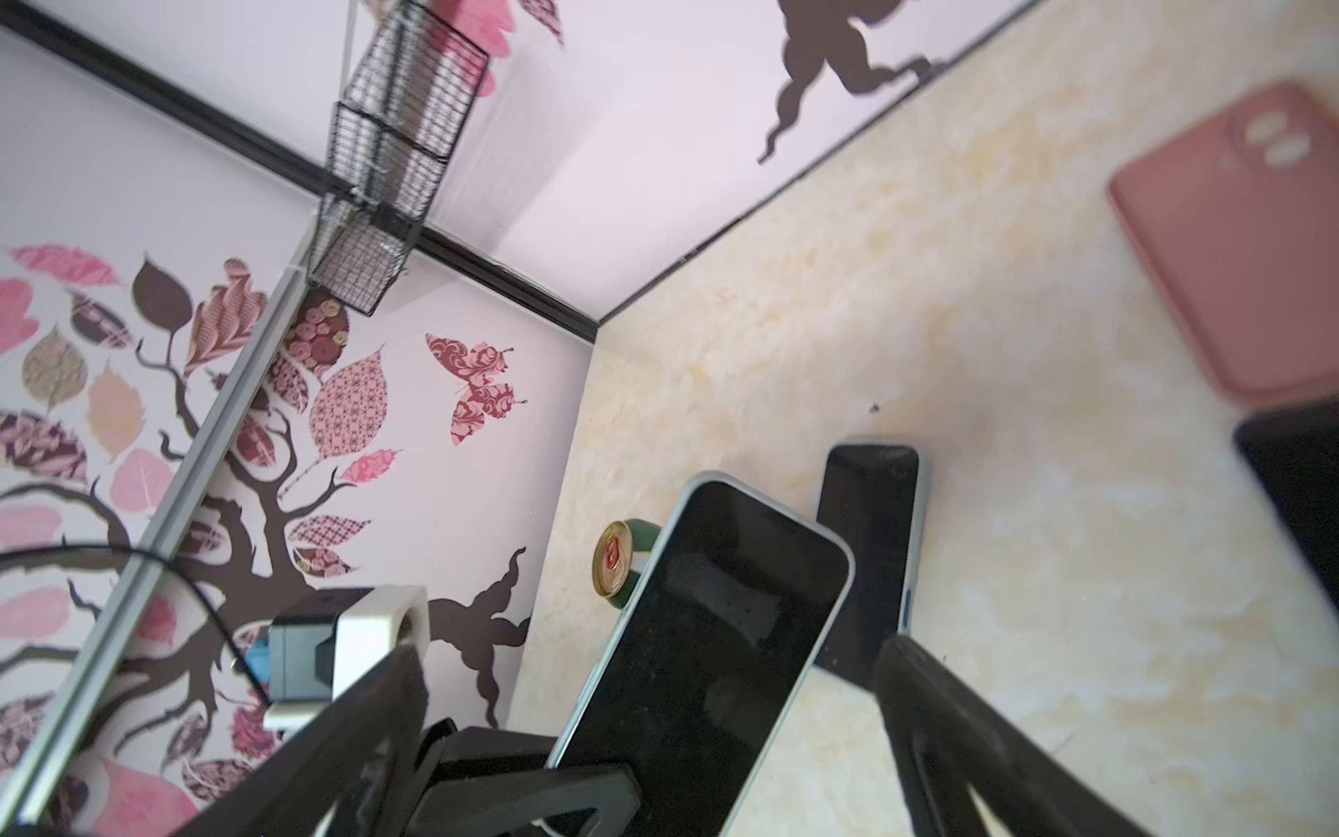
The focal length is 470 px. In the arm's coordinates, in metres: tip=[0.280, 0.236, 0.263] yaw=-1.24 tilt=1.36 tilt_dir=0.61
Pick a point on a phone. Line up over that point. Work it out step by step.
Phone: at (717, 637)
Spot straight below the gripper: (1097, 768)
Gap right in the picture ≈ -0.054 m
Gap up in the picture ≈ 0.033 m
Picture right, in the arm's axes = (cos(yaw), sin(yaw)) = (cos(-1.24), sin(-1.24)) = (0.325, -0.946)
Picture up, in the arm's axes = (-sin(yaw), cos(yaw)) = (0.946, 0.325)
Move = gap right × picture right + gap up × picture up = -0.054 × (0.325, -0.946) + 0.033 × (0.946, 0.325) = (0.014, 0.062) m
Target = tip + move = (0.280, 0.236) + (0.014, 0.062) = (0.294, 0.298) m
Length of the move = √(0.014² + 0.062²) = 0.064 m
Lined up before moving (within 0.02 m)? 0.064 ≥ 0.02, so no
